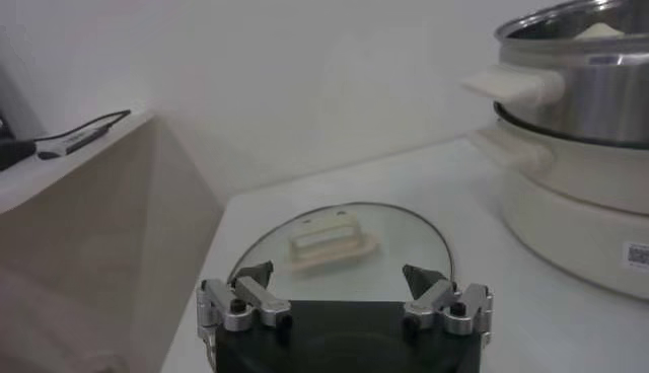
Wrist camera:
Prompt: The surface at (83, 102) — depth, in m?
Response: I'd estimate 0.57 meters.

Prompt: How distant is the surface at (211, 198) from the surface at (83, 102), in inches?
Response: It's about 11 inches.

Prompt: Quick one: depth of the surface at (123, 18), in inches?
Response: Looks like 20 inches.

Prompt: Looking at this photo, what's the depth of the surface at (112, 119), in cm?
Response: Maybe 52 centimeters.

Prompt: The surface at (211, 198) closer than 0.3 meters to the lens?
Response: No.

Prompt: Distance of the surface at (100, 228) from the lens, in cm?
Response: Its depth is about 67 centimeters.

